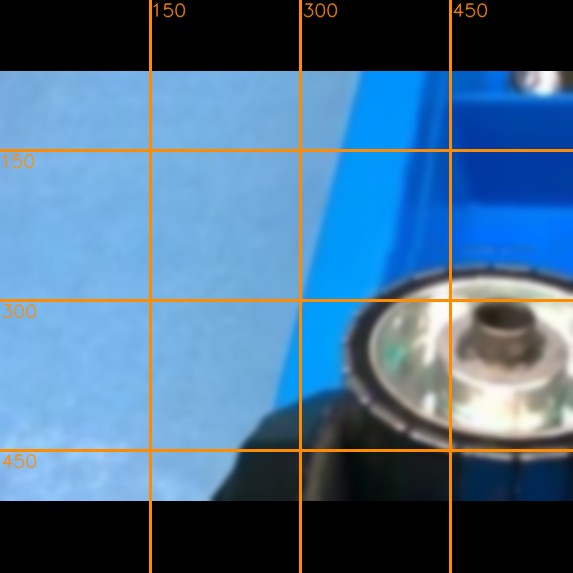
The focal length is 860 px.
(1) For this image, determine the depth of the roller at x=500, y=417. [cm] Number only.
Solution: 8.8
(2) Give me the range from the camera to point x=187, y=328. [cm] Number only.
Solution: 21.8
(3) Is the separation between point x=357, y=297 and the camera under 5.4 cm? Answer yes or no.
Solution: no
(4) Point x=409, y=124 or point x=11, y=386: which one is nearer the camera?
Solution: point x=409, y=124
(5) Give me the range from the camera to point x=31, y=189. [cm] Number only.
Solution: 26.3
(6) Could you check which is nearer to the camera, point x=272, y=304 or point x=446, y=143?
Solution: point x=446, y=143
